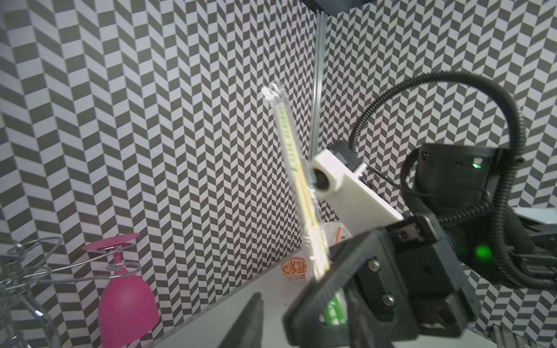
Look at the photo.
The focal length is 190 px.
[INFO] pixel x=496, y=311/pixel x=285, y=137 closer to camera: pixel x=285, y=137
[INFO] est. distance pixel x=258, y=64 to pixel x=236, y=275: 65 centimeters
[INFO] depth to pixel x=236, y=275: 67 centimeters
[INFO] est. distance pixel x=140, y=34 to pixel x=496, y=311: 110 centimeters
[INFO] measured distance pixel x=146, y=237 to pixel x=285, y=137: 47 centimeters
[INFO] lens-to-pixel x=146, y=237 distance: 45 centimeters
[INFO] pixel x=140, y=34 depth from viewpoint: 38 centimeters
